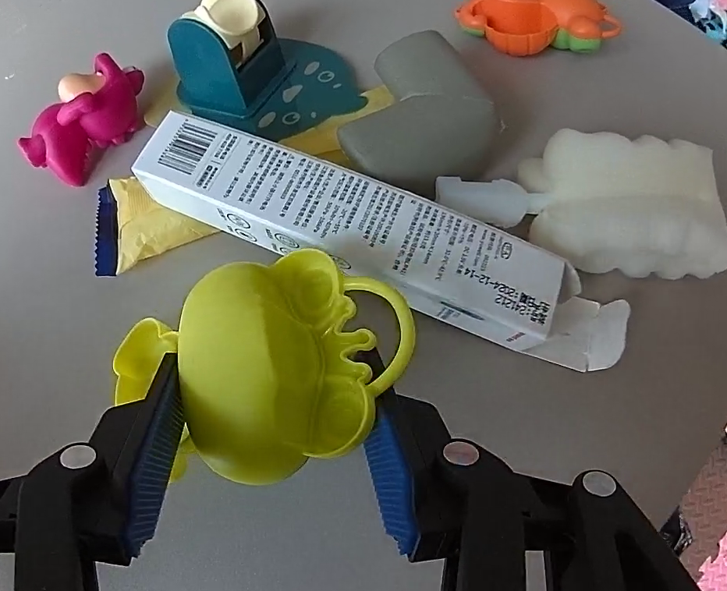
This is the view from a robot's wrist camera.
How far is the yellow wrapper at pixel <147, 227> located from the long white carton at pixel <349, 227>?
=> 8.2 cm
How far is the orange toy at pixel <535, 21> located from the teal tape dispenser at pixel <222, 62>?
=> 14.7 cm
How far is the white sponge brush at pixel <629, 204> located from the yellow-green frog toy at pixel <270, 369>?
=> 12.6 cm
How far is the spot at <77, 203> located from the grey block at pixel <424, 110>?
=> 15.9 cm
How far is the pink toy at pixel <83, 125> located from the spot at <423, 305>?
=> 16.7 cm
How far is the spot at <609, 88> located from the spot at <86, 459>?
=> 24.3 cm
